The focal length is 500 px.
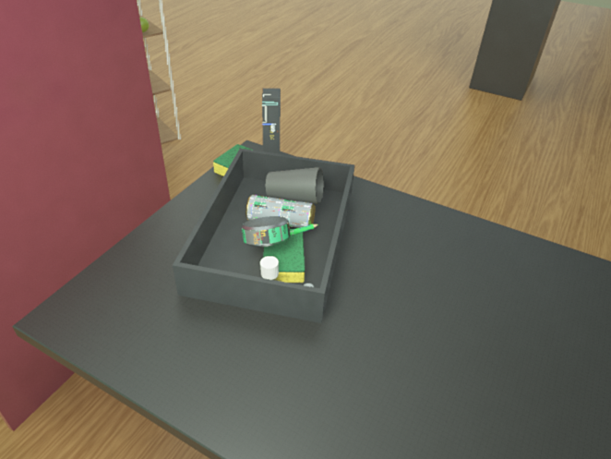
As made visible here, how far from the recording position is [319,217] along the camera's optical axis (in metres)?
1.065

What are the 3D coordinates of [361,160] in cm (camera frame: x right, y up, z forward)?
(26.9, 33.6, 244.7)

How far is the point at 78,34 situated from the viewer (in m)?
1.110

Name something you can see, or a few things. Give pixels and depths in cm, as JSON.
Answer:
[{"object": "box", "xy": [271, 119], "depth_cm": 111.5}, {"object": "can", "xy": [281, 207], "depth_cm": 99.6}, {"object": "cap", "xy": [269, 268], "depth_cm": 86.2}]

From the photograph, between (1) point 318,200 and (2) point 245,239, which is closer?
(2) point 245,239

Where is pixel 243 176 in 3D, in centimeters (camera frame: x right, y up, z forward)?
(-14.4, 12.2, 115.7)

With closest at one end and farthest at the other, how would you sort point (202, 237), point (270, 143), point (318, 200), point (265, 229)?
point (265, 229)
point (202, 237)
point (318, 200)
point (270, 143)

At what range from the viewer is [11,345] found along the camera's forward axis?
49.19 inches

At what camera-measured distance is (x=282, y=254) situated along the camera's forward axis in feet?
3.051

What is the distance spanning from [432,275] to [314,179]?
0.942 feet

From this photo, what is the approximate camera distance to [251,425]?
0.716 m

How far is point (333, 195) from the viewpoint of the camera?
1.125 meters

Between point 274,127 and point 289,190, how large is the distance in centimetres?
20.7

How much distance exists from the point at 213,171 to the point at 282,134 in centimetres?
146.7

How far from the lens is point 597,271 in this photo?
981 millimetres

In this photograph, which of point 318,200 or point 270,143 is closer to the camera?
point 318,200

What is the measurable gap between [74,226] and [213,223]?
519mm

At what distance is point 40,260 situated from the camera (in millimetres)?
1236
